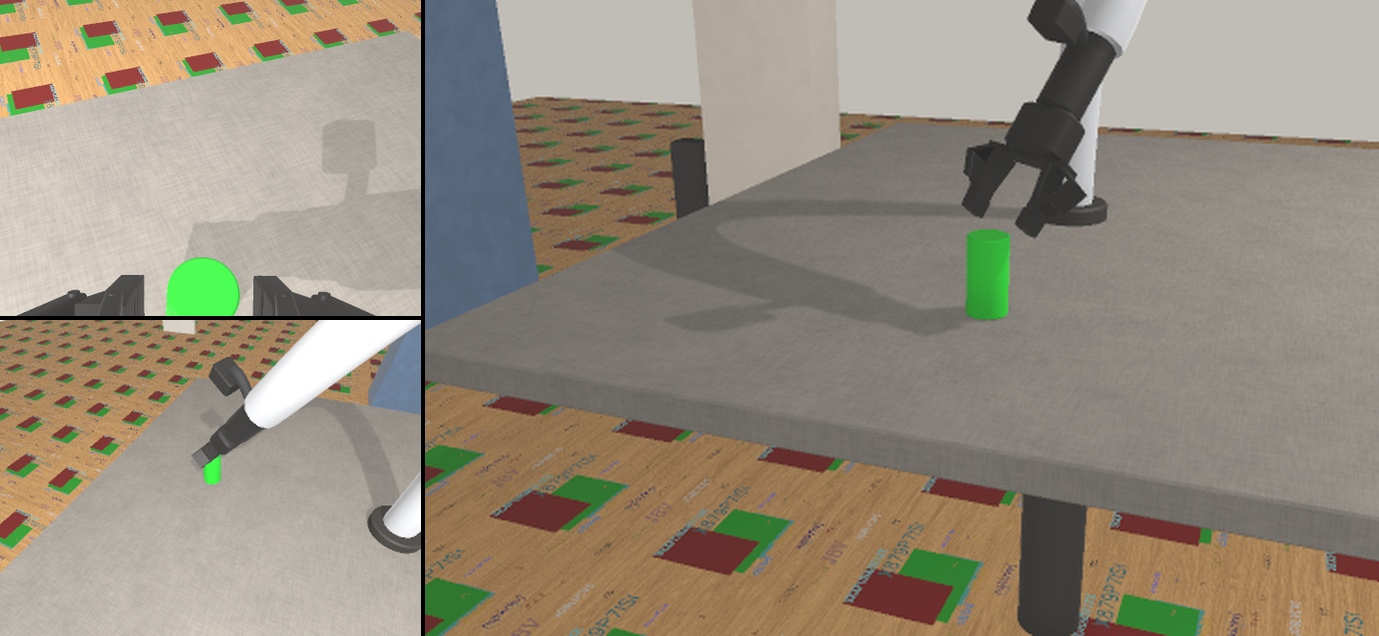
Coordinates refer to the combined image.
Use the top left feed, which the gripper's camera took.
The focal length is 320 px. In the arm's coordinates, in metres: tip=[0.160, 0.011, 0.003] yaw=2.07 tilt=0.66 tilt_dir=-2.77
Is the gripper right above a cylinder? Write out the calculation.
Cylinder: pixel (201, 297)
Spot straight below the gripper: (196, 305)
Offset right in the picture ≈ 0.002 m
Offset up in the picture ≈ 0.004 m
Picture right, in the arm's axes = (cos(yaw), sin(yaw)) = (cos(2.07), sin(2.07)) = (-0.479, 0.878)
Picture up, in the arm's axes = (-sin(yaw), cos(yaw)) = (-0.878, -0.479)
Move = offset right × picture right + offset up × picture up = 0.002 × (-0.479, 0.878) + 0.004 × (-0.878, -0.479) = (-0.004, 0.000) m
Goal = tip + move = (0.160, 0.011) + (-0.004, 0.000) = (0.156, 0.011) m
Distance to move = √((-0.004)² + 0.000²) = 0.004 m
Lined up (within 0.02 m)? 0.004 < 0.02, so yes
